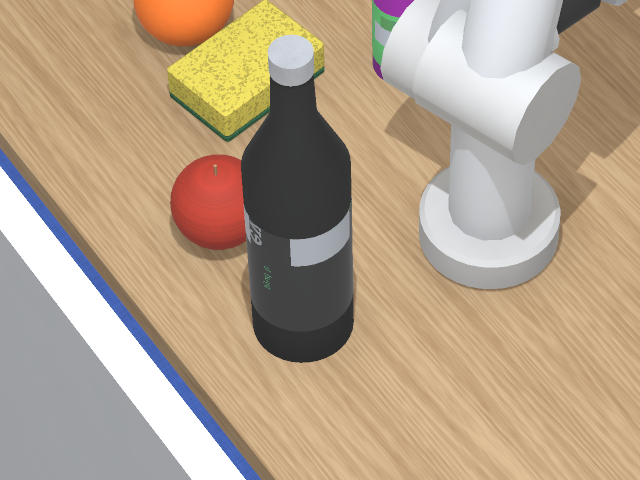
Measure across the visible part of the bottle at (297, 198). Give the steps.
Real size ≈ 7.5 cm
Opposite edges: (243, 200), (351, 197)
Size in pixels = sqrt((351 - 243)^2 + (200 - 197)^2) = 108 px
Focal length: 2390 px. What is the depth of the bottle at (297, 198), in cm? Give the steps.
Distance = focal length * real size / size in pixels = 2390 * 7.5 / 108 = 166.0 cm
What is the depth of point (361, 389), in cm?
175.5
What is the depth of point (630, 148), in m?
1.889
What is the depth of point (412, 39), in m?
1.768
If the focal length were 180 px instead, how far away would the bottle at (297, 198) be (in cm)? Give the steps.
Distance = focal length * real size / size in pixels = 180 * 7.5 / 108 = 12.5 cm
